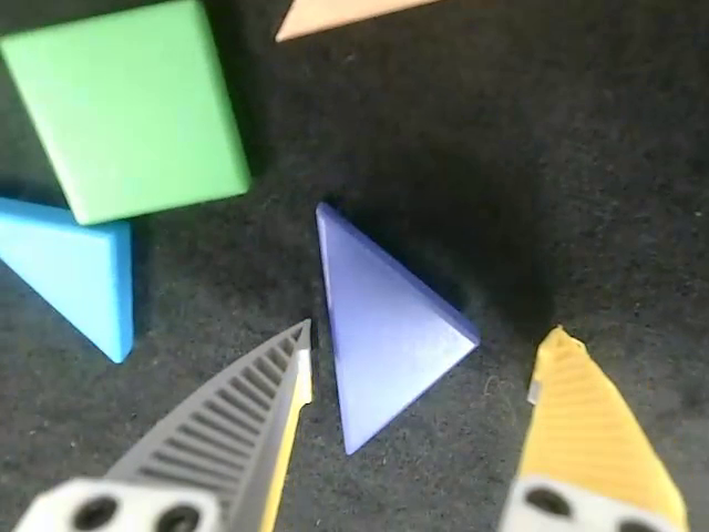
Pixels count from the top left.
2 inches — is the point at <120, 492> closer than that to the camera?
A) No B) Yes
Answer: A
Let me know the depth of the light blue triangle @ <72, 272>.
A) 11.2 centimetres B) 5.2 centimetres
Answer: A
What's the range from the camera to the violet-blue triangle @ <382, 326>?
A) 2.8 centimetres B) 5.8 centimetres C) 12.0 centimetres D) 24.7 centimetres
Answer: C
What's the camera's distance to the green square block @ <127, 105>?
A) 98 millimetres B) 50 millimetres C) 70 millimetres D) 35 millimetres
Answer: A
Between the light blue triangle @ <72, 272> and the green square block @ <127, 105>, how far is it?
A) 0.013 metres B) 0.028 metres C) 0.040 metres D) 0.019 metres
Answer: C
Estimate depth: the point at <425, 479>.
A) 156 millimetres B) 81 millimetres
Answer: A
